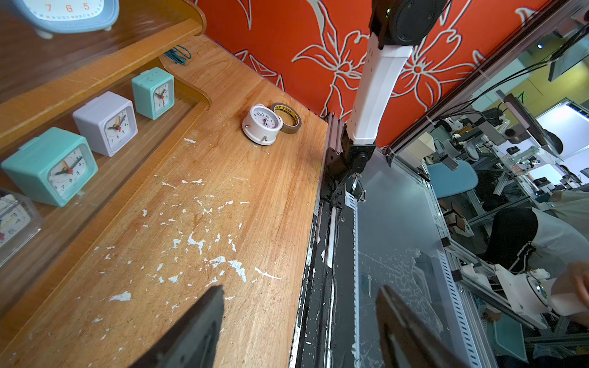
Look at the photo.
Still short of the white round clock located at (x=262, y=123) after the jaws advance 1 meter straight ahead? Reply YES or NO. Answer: NO
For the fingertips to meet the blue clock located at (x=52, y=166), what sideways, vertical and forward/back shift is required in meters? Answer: 0.248 left, 0.004 up, 0.128 forward
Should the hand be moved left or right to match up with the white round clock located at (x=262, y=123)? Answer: left
